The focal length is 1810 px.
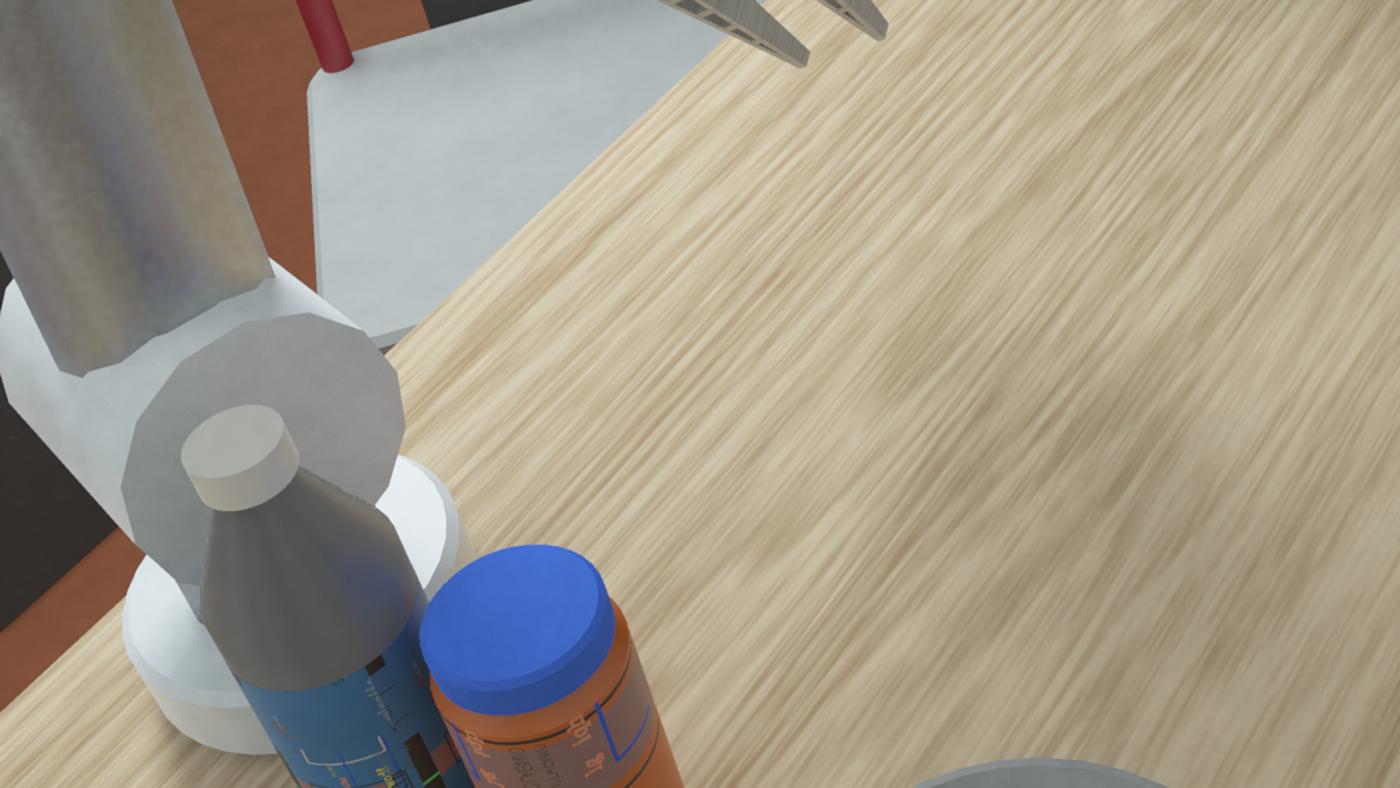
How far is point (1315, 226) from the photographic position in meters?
0.762

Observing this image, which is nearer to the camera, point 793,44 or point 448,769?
point 448,769

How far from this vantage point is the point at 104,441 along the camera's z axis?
1.869 ft

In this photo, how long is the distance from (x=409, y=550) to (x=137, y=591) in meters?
0.108

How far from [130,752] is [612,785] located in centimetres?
23.1

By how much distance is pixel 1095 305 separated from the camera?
75.3cm

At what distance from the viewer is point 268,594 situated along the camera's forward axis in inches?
20.40

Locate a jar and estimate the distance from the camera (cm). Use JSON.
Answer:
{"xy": [542, 676], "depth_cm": 50.8}

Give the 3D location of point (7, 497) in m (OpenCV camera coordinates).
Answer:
(-0.663, 0.099, 1.736)

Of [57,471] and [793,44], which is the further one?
[57,471]

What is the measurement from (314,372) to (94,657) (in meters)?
0.206

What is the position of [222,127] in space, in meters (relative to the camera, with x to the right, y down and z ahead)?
(-0.644, -0.359, 2.445)

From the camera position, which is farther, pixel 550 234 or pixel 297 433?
pixel 550 234

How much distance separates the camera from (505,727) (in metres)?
0.518

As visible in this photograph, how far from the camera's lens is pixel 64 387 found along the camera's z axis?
0.592 metres

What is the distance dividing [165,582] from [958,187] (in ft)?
1.282

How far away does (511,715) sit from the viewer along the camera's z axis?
518mm

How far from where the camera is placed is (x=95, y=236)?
0.544 metres
